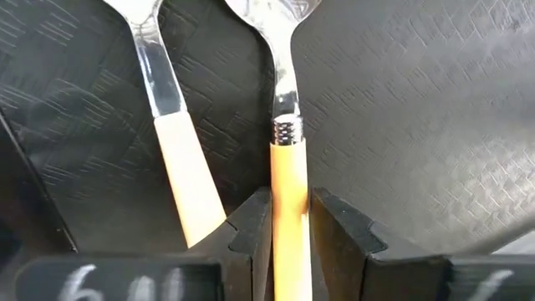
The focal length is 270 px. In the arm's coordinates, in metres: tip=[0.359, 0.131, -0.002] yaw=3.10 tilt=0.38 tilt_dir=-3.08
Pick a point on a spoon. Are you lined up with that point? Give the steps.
Spoon: at (199, 207)
Where the gripper would land: (294, 200)
Offset right in the image ≈ -0.038 m
Offset up in the image ≈ 0.007 m (as if seen from straight overhead; perspective puts the point's pixel below the landing spot)
Image right, in the arm's axes = (cos(yaw), sin(yaw)) = (cos(3.10), sin(3.10)) = (-0.999, 0.042)
Image up, in the arm's axes = (-sin(yaw), cos(yaw)) = (-0.042, -0.999)
Move = offset right * image right + offset up * image up = -0.038 * (-0.999, 0.042) + 0.007 * (-0.042, -0.999) = (0.038, -0.009) m
New position = tip + move = (0.359, 0.131) + (0.038, -0.009) = (0.397, 0.122) m
Length of the move = sqrt(0.038^2 + (-0.009)^2) = 0.039 m
Lined up (within 0.02 m)? 0.039 >= 0.02, so no
